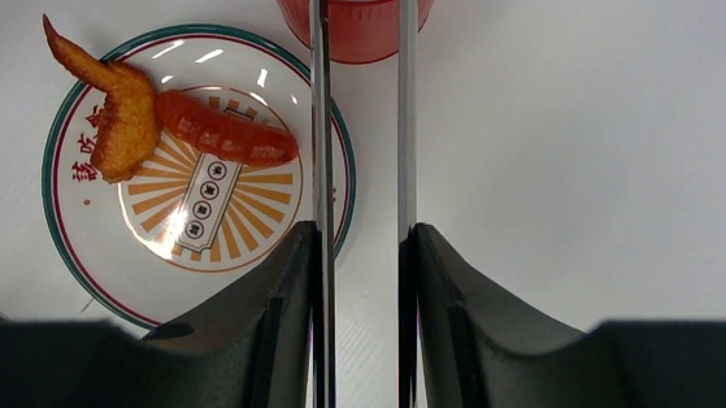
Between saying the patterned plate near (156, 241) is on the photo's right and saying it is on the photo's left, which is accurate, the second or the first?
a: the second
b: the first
a
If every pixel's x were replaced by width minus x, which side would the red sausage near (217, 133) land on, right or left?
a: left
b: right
b
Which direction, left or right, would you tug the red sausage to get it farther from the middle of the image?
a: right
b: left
b
